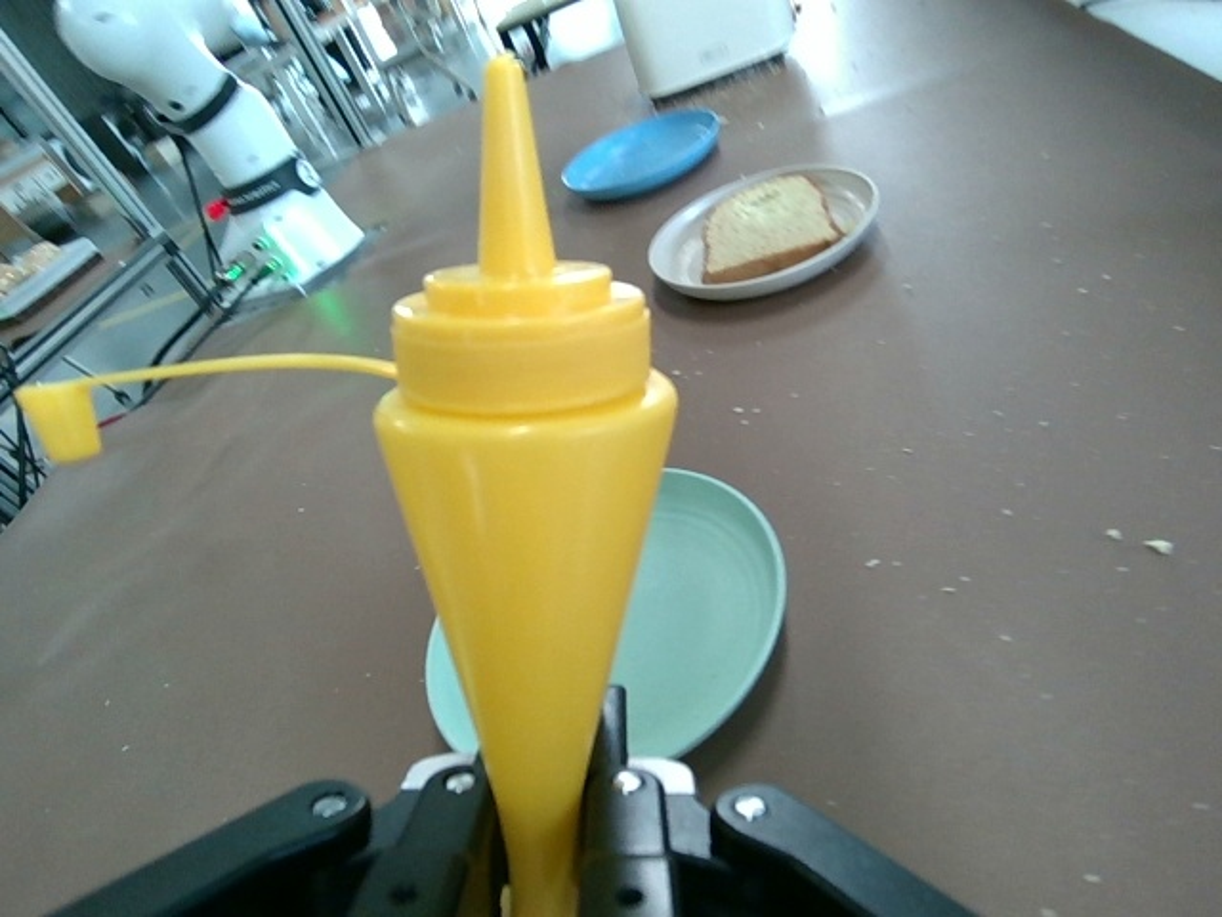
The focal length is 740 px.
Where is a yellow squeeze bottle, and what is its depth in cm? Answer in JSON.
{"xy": [524, 425], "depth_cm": 9.7}
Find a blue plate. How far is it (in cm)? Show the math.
Location: (642, 157)
Opposite edges: (566, 185), (718, 128)
Size in the image = √((718 − 566)² + (185 − 128)²) = 162 px
Real size ≈ 18.8 cm
Distance = focal length × real size / size in the image = 740 × 18.8 / 162 = 85.9 cm
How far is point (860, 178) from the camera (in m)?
0.629
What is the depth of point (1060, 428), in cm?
39.4
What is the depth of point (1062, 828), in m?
0.265
